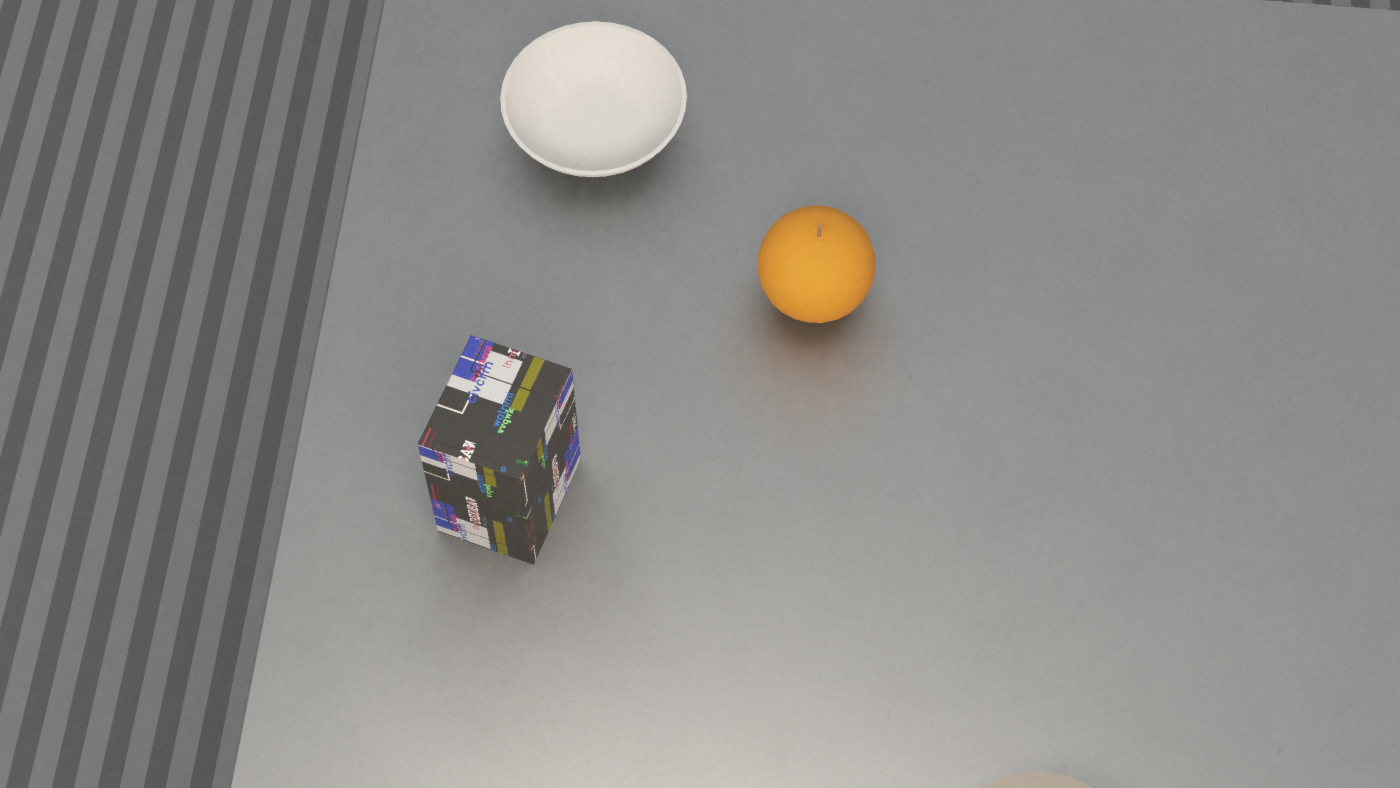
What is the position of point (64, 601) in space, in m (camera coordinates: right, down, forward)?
(-0.567, 0.185, 2.130)

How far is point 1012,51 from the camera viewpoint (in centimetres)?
162.7

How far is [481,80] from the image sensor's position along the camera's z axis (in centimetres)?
161.6

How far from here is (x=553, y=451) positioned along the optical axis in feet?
4.589

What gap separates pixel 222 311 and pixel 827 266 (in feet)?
3.149

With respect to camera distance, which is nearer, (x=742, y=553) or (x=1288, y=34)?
(x=742, y=553)

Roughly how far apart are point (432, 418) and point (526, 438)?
5.5cm

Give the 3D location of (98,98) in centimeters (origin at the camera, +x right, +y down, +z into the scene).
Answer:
(-60.1, -29.5, 238.6)

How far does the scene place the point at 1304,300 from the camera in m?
1.534

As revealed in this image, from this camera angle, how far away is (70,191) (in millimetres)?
2334

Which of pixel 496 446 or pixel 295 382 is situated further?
pixel 295 382

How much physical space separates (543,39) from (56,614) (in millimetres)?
830

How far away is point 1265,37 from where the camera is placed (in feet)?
5.355

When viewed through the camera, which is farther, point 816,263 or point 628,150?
point 628,150

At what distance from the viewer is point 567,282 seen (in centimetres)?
154.1

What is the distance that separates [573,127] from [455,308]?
155mm

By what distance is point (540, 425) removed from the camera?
135.8 centimetres

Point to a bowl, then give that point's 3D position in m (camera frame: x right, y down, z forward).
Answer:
[593, 98], at (-0.072, -0.199, 1.604)
